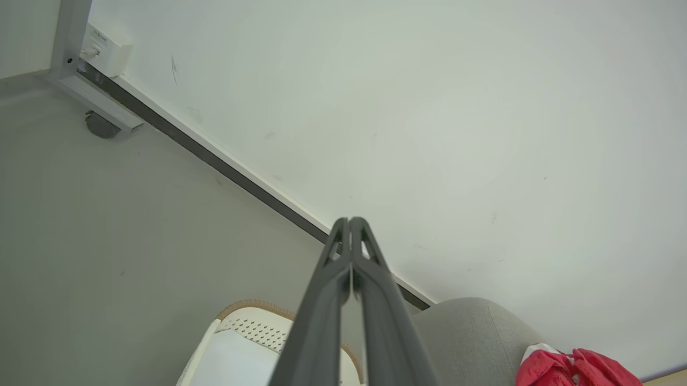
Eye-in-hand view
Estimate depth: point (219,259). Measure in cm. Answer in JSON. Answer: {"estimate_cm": 59}
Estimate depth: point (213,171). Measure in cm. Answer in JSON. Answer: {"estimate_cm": 73}
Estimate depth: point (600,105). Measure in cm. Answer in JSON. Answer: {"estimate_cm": 56}
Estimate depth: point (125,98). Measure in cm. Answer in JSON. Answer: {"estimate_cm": 62}
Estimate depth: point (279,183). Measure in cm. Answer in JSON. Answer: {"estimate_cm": 75}
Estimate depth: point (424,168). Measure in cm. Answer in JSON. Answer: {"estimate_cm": 69}
